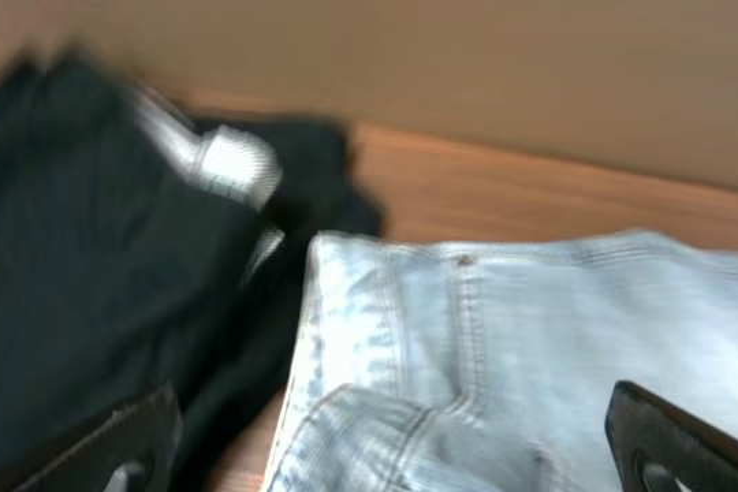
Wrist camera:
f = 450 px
Operator: moving the gripper 0.19 m forward: do the fingertips end up past the denim at (470, 342)? Reply YES or NO.
Robot: YES.
Operator: In a straight line, is the black garment at (110, 312) more than 0.3 m from where the gripper's fingertips are? Reply YES or NO.
Robot: NO.
Operator: To get the black garment at (110, 312) over to the denim at (470, 342), would it have to go right or left in the image?
Robot: Right.
